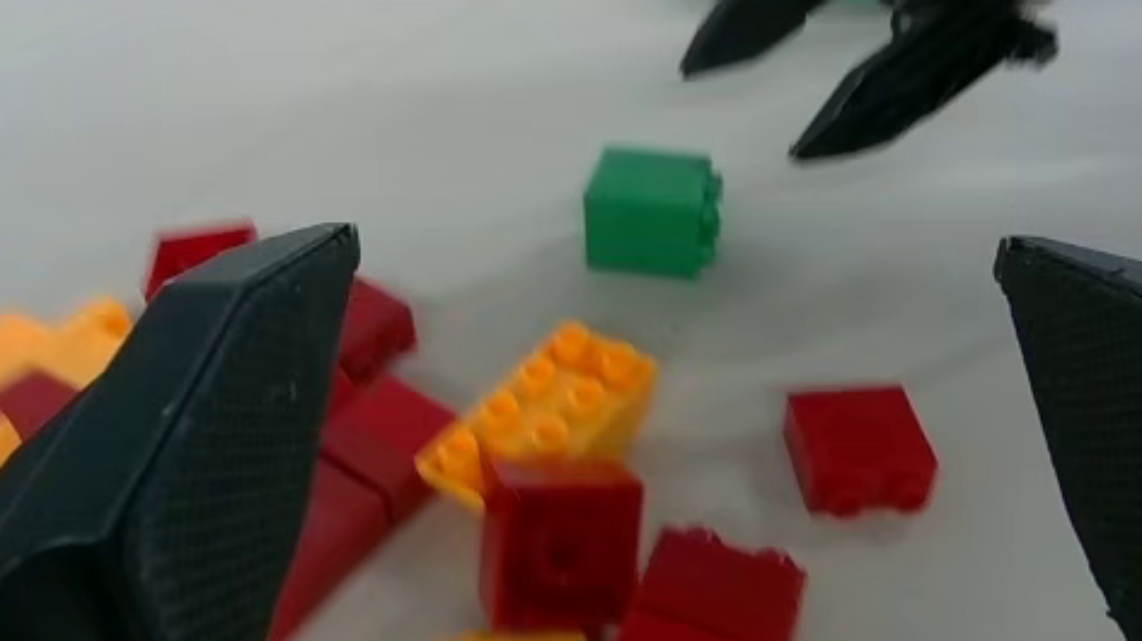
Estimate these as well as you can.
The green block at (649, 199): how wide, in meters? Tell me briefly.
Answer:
A grasp on the green block at (649, 199) requires a jaw opening of about 0.044 meters.
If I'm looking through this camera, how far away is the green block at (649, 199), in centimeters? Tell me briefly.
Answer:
The green block at (649, 199) is at a depth of 30.1 centimeters.
